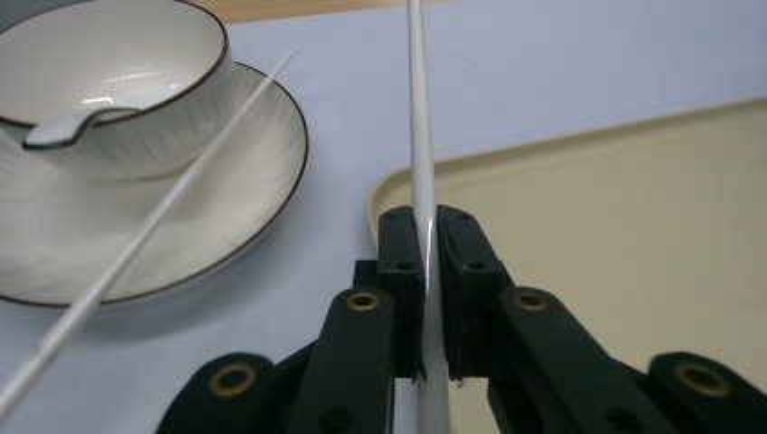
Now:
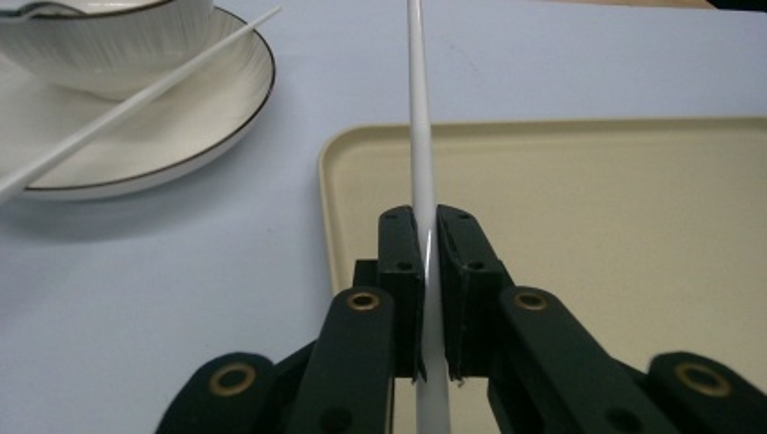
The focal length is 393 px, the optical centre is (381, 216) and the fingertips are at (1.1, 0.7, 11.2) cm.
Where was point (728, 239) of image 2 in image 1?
out of view
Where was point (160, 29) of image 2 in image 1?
[194, 110]
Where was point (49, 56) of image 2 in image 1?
[92, 159]
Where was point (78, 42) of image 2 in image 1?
[120, 141]
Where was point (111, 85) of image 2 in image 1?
[150, 170]
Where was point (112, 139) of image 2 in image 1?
[158, 222]
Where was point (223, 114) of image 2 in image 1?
[261, 176]
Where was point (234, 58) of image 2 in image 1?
[257, 112]
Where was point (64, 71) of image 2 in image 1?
[104, 167]
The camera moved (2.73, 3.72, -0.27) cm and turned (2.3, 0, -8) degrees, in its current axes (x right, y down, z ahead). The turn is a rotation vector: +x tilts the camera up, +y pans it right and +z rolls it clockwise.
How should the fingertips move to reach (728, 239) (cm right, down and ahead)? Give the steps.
In image 1: out of view, so can't triangulate
Depth by eye ~ 23.5 cm
Right of the camera ~ 21.0 cm
Down from the camera ~ 1.4 cm
Offset = (right, down, depth) - fingertips = (21.0, 1.4, 23.5) - (1.1, 0.7, 11.2) = (19.9, 0.7, 12.3) cm
Between the fingers? no
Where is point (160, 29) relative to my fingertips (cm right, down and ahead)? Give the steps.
In image 1: (194, 110)
Lens distortion: small
Corrected for the turn = (194, 110) rotated by (-2.3, 0, 8) degrees = (211, 102)
Shift in y = 102 - 29 = 73 px
Pixels from centre = 102 - 216 = -114 px
Depth = (focal length * move down - pixels from centre * move ahead) / shift = (393 * 3.72 - (-114) * (-0.27)) / 73 = (1461.96 - 30.78) / 73 = 1431.18 / 73 = 19.6 cm
Right of the camera ~ -11.2 cm
Down from the camera ~ -9.4 cm
Offset = (right, down, depth) - fingertips = (-11.2, -9.4, 19.6) - (1.1, 0.7, 11.2) = (-12.3, -10.1, 8.4) cm
Between the fingers? no
